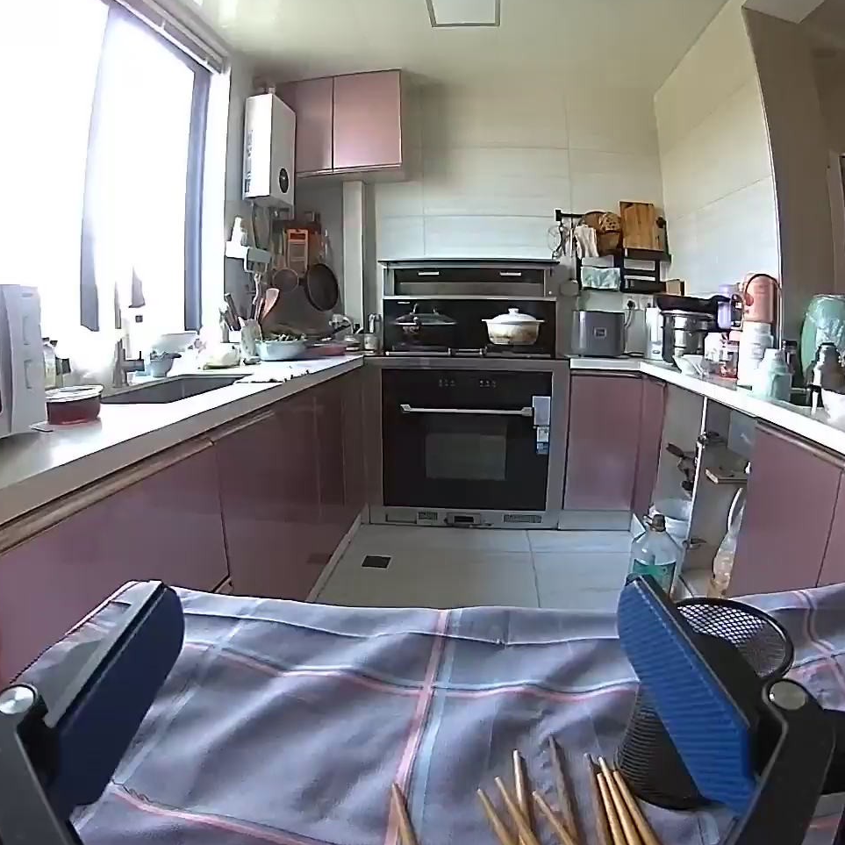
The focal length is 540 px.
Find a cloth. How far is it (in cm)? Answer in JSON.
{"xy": [242, 831], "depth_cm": 20.9}
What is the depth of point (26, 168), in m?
1.113
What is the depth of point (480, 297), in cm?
261.2
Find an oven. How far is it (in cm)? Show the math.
Pixel: (471, 431)
Edge pixels: (382, 437), (564, 446)
Size in the image = √((564 - 382)² + (446 - 437)²) = 182 px
True size ≈ 82.0 cm
Depth = focal length · true size / size in the image = 540 · 82.0 / 182 = 243.3 cm
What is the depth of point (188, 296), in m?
2.182
